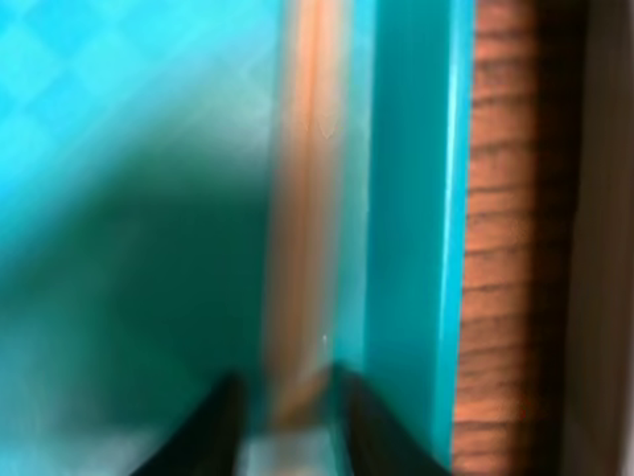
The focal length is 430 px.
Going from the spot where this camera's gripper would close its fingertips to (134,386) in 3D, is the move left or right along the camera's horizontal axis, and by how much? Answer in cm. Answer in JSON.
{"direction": "left", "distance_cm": 3.6}

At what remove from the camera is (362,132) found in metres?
0.100

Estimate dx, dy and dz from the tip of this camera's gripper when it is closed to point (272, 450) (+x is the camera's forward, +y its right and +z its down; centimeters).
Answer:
(0.6, -0.5, 1.6)

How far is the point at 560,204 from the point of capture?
0.365 ft

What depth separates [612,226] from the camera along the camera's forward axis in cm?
10.8

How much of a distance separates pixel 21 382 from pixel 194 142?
6.6 cm

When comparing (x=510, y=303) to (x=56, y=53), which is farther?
(x=510, y=303)

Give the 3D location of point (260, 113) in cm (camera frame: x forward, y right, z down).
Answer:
(9.4, -1.3, -2.8)

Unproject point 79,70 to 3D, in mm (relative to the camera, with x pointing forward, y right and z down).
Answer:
(88, -50, -36)

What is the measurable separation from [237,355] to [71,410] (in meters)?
0.039

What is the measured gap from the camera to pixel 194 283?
95mm

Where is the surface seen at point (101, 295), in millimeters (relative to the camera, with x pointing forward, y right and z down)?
(93, -48, 13)

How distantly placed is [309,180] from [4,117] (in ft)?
0.221

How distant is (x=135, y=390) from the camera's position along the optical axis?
0.095 metres

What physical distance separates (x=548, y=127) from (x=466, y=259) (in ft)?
0.127

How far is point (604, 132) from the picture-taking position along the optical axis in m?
0.107

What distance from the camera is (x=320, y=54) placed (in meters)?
0.096

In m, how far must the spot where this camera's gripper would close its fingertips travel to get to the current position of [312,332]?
0.014

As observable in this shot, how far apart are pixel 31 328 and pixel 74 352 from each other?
11mm

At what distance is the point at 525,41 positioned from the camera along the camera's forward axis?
10.6 centimetres

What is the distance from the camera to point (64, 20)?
3.40 inches

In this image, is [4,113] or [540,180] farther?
[540,180]

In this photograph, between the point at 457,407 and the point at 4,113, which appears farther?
the point at 457,407

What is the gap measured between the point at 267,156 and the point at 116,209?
0.035 metres
